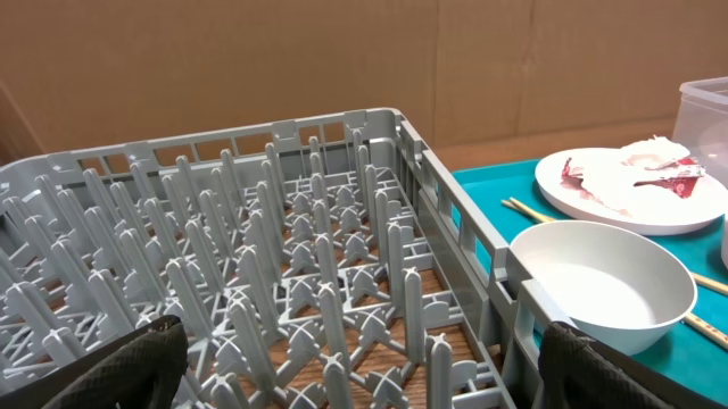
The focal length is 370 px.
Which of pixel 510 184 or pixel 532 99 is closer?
pixel 510 184

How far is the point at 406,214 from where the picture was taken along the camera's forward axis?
0.422 metres

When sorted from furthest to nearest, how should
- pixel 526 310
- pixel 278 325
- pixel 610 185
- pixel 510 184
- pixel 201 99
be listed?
pixel 201 99 > pixel 510 184 > pixel 610 185 > pixel 278 325 > pixel 526 310

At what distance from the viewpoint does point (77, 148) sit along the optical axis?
0.575 metres

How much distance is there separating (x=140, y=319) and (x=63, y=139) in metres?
0.431

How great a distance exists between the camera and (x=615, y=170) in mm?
413

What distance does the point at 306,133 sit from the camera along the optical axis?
49.7 centimetres

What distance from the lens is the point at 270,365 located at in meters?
0.245

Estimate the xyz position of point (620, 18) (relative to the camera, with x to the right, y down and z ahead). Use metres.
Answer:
(0.382, -0.280, 0.546)

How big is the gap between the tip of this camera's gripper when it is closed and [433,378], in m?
0.128

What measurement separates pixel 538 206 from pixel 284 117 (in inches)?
15.10

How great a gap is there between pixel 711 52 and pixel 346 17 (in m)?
0.586

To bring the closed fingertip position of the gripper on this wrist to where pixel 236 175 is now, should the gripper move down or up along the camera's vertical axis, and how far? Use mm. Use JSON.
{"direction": "up", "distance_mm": 72}

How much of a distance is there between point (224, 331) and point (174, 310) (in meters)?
0.046

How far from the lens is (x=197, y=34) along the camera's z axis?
1.656 feet

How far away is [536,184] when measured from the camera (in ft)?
1.551

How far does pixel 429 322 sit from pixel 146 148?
408 mm

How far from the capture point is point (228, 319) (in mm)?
307

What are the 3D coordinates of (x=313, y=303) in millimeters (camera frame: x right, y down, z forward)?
(-44, 84, 316)

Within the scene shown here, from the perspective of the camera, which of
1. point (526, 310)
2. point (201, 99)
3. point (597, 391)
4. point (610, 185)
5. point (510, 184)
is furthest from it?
point (201, 99)

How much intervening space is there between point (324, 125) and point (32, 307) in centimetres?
34.4

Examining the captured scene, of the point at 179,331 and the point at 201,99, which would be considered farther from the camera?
the point at 201,99

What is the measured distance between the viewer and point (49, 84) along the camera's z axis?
0.524m

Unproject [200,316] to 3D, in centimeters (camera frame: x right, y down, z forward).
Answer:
(-12.8, 8.6, 28.6)

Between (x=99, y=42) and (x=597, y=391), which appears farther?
(x=99, y=42)

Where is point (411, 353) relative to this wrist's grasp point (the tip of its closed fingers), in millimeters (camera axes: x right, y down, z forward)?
(33, 70, 164)

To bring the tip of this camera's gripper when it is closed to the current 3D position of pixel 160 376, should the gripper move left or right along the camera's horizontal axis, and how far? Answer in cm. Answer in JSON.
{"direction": "left", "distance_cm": 4.6}
